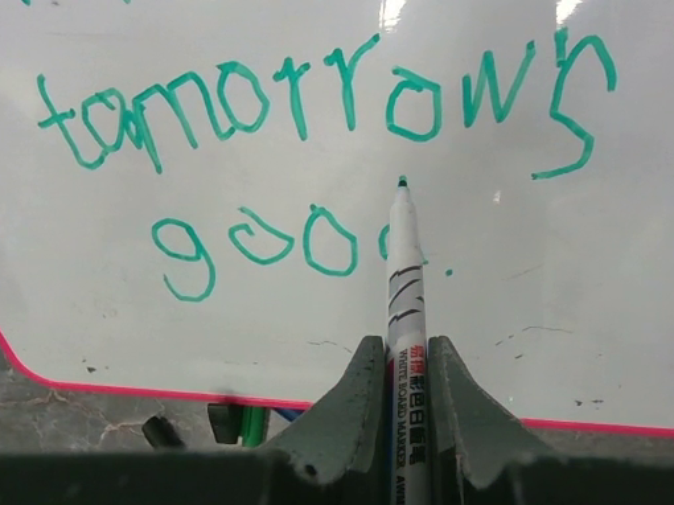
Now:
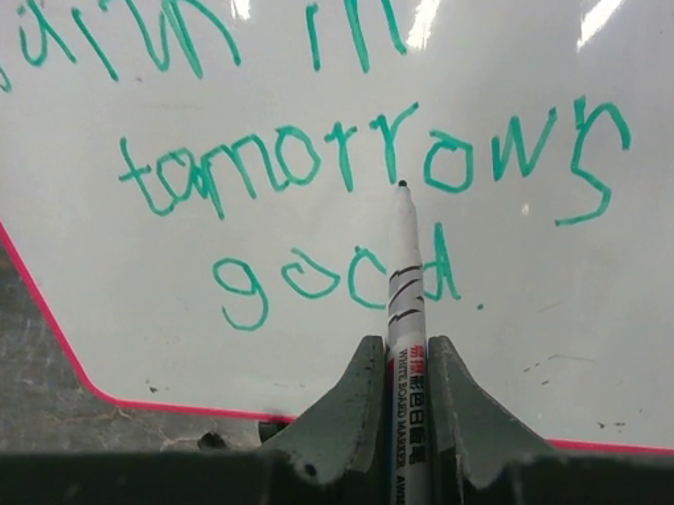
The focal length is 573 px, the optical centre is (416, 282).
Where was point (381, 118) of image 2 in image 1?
[337, 52]
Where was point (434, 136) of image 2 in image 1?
[397, 75]
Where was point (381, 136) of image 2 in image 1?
[337, 75]
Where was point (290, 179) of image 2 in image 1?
[235, 125]
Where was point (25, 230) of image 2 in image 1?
out of view
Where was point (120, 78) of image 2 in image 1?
[33, 2]
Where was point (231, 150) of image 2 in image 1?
[167, 90]
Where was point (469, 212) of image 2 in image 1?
[438, 164]
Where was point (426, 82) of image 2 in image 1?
[387, 9]
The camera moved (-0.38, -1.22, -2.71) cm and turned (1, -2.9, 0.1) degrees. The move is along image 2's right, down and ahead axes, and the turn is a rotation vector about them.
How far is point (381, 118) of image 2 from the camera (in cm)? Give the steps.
Same point in image 1: (337, 52)
Lens distortion: small
Corrected for the turn = (337, 52) rotated by (-1, 2.9, -0.1) degrees = (366, 65)
Disparity in y = 65 - 118 = -53 px
Pixels from centre = 65 - 282 = -217 px
Depth = (focal length · move down - pixels from centre · move ahead) / disparity = (573 · (-1.22) - (-217) · (-2.71)) / (-53) = (-699.06 - 588.07) / (-53) = -1287.13 / (-53) = 24.3 cm
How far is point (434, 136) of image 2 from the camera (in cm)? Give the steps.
Same point in image 1: (397, 75)
Lens distortion: small
Corrected for the turn = (397, 75) rotated by (-1, 2.9, -0.1) degrees = (426, 86)
Disparity in y = 86 - 136 = -50 px
Pixels from centre = 86 - 282 = -196 px
Depth = (focal length · move down - pixels from centre · move ahead) / disparity = (573 · (-1.22) - (-196) · (-2.71)) / (-50) = (-699.06 - 531.16) / (-50) = -1230.22 / (-50) = 24.6 cm
